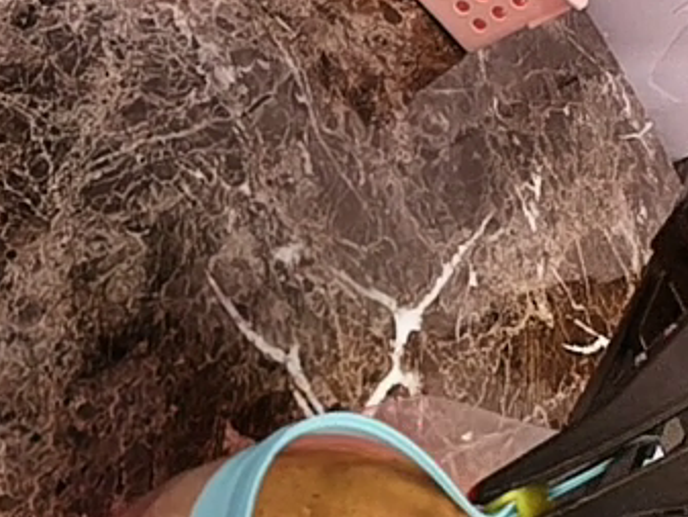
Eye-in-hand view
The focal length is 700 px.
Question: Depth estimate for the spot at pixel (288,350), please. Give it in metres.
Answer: 0.265 metres

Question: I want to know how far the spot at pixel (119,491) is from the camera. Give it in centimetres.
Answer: 20.6 centimetres

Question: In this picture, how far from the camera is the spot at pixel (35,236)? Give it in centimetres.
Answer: 21.3 centimetres

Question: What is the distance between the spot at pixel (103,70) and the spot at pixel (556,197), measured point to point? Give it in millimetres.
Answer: 293 millimetres

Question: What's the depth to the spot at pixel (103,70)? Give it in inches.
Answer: 9.8 inches

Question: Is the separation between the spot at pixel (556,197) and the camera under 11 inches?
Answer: no

